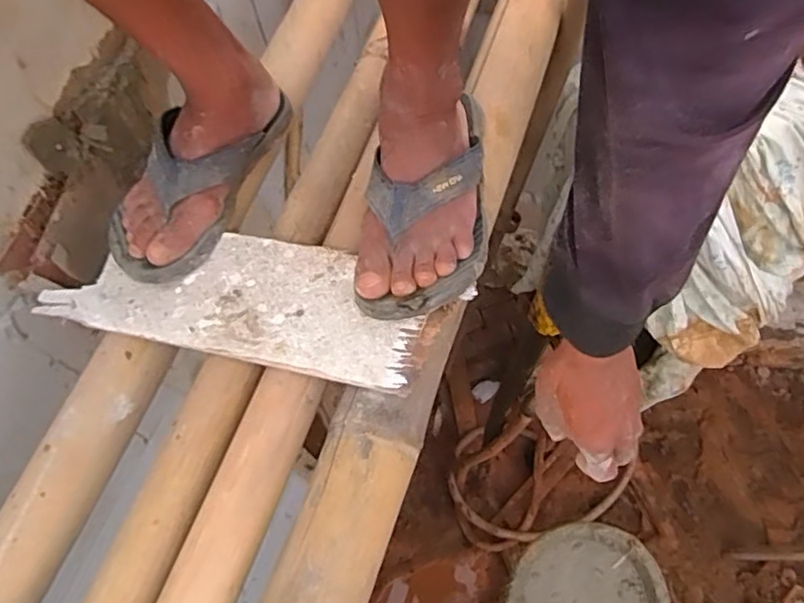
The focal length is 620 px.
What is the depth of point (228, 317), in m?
0.547
